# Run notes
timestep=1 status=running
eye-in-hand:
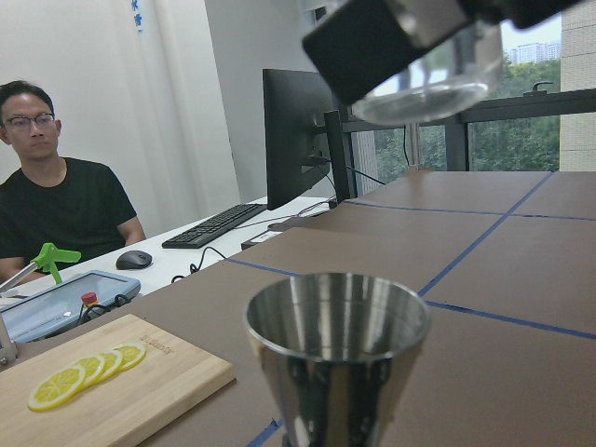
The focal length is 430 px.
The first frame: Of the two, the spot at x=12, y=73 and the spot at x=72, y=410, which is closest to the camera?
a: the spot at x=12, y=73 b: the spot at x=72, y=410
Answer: b
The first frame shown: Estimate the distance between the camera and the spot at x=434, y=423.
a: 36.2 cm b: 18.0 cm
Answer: a
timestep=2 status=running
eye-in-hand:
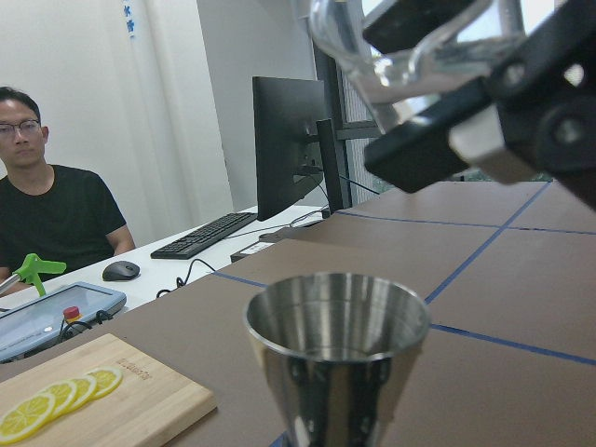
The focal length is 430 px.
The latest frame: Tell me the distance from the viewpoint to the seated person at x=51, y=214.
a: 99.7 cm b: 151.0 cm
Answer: b
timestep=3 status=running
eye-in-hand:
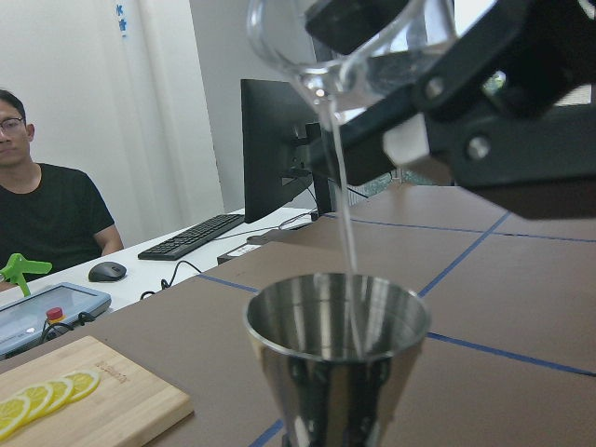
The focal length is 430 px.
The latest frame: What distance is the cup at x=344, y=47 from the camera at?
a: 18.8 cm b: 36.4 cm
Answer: a
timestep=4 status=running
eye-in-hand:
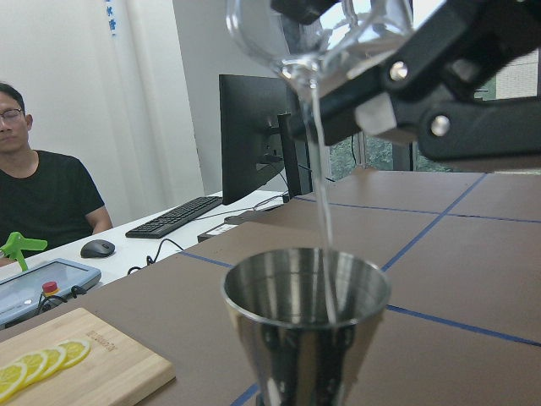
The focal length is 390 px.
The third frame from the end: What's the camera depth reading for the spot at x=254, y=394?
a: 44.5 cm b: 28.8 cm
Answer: a
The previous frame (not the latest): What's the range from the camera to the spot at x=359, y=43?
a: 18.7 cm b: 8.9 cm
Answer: a
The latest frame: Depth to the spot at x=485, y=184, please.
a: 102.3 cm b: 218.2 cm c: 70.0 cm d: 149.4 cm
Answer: a
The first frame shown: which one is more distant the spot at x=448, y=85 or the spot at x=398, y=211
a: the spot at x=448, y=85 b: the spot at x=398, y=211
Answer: b
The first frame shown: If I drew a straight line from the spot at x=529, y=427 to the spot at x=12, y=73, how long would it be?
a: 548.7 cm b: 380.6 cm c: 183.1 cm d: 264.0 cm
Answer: d
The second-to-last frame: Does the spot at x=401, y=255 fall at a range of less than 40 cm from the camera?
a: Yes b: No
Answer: b
